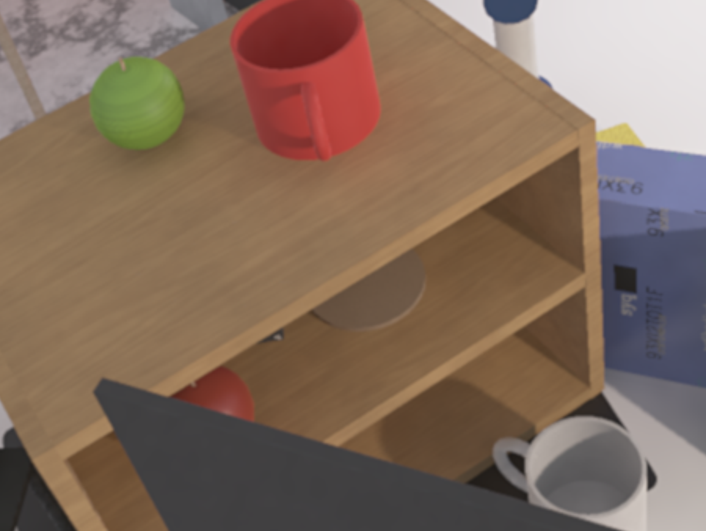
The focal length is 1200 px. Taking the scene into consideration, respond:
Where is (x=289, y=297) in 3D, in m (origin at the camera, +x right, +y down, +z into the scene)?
(-0.040, 0.020, 0.755)

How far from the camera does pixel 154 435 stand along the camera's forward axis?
0.52 m

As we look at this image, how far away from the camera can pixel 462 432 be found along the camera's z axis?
3.338ft

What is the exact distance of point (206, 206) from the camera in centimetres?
82.4

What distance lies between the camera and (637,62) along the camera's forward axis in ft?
4.31

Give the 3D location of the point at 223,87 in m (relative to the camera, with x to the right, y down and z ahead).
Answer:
(-0.098, -0.135, 0.909)

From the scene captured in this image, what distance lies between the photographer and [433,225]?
30.92 inches

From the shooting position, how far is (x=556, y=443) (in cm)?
93.5

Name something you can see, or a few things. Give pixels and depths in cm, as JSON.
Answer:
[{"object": "mug", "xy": [311, 88], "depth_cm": 77.8}, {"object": "box", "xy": [683, 253], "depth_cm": 91.3}]

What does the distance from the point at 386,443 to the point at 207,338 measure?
32.0 centimetres

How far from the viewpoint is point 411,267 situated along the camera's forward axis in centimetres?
94.7

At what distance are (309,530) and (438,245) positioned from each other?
1.540ft

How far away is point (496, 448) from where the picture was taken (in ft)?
3.10
